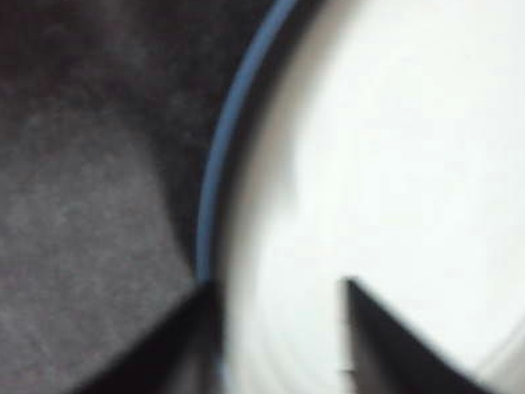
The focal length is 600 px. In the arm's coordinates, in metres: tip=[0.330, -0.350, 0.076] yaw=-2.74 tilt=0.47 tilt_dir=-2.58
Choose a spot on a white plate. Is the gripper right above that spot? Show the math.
White plate: at (476, 143)
Where the gripper would land: (214, 221)
Gap right in the picture ~ 0.085 m
Gap up in the picture ~ 0.012 m
Picture right, in the arm's axes = (cos(yaw), sin(yaw)) = (cos(-2.74), sin(-2.74)) = (-0.920, -0.391)
Picture up, in the arm's axes = (-sin(yaw), cos(yaw)) = (0.391, -0.920)
Move = gap right * picture right + gap up * picture up = 0.085 * (-0.920, -0.391) + 0.012 * (0.391, -0.920) = (-0.074, -0.044) m
Target = tip + move = (0.330, -0.350) + (-0.074, -0.044) = (0.256, -0.394) m
Distance to move = sqrt((-0.074)**2 + (-0.044)**2) = 0.086 m
Lined up (within 0.02 m)? 0.086 >= 0.02, so no
